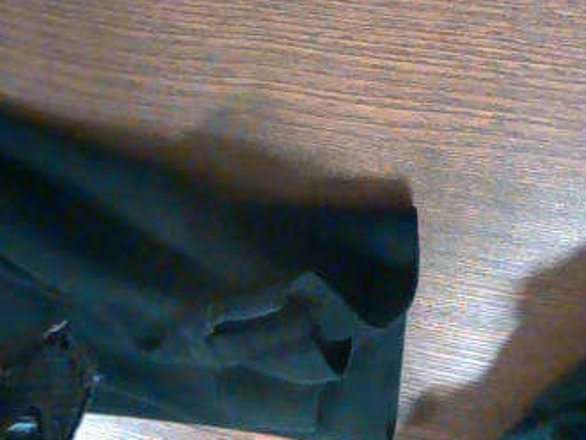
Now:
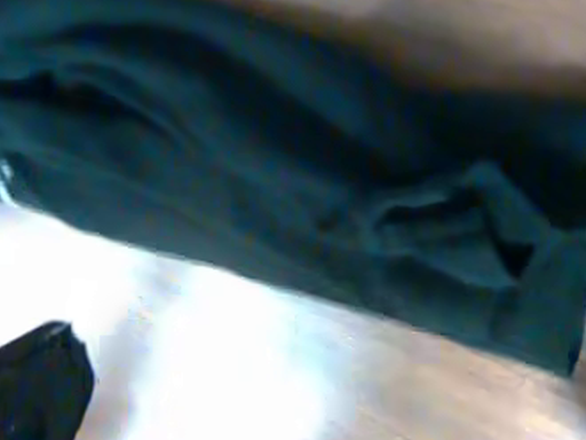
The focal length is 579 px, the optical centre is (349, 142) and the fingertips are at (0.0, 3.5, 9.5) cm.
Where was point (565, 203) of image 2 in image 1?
[372, 295]
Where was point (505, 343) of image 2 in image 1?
[331, 430]
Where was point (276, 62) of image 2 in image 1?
[93, 181]
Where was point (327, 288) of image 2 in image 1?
[155, 406]
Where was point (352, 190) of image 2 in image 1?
[180, 308]
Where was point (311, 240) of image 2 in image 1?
[135, 361]
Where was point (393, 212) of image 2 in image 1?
[224, 325]
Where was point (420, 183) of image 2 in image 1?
[251, 297]
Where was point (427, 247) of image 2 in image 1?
[258, 355]
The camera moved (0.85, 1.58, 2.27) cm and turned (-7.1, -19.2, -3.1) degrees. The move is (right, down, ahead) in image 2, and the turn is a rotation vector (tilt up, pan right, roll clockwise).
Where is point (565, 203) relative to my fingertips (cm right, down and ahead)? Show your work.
Match in image 1: (372, 295)
Lens distortion: small
Corrected for the turn = (372, 295) rotated by (7.1, 19.2, 3.1) degrees = (567, 234)
Parallax in y = 234 - 203 = 31 px
Pixels from centre = 234 - 142 = 92 px
Depth = (focal length × move down - pixels from centre × move ahead) / parallax = (579 × 1.58 - 92 × 2.27) / 31 = (914.82 - 208.84) / 31 = 705.98 / 31 = 22.8 cm
Right of the camera = (x - centre x) × depth / focal length = (565 - 349) × 22.8 / 579 = 8.5 cm
Down from the camera = (y - centre y) × depth / focal length = (203 - 142) × 22.8 / 579 = 2.4 cm
Offset = (right, down, depth) - fingertips = (8.5, 2.4, 22.8) - (0.0, 3.5, 9.5) = (8.5, -1.1, 13.3) cm
If I closed now, would that point be between the fingertips? no
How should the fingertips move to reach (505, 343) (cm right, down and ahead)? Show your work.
Match in image 1: (331, 430)
Lens distortion: small, but the parallax is too slight for a reliable depth
Depth ≈ 26.1 cm
Right of the camera = (x - centre x) × depth / focal length = (505 - 349) × 26.1 / 579 = 7.0 cm
Down from the camera = (y - centre y) × depth / focal length = (343 - 142) × 26.1 / 579 = 9.1 cm
Offset = (right, down, depth) - fingertips = (7.0, 9.1, 26.1) - (0.0, 3.5, 9.5) = (7.0, 5.6, 16.6) cm
If I closed now, would that point be between the fingertips? no
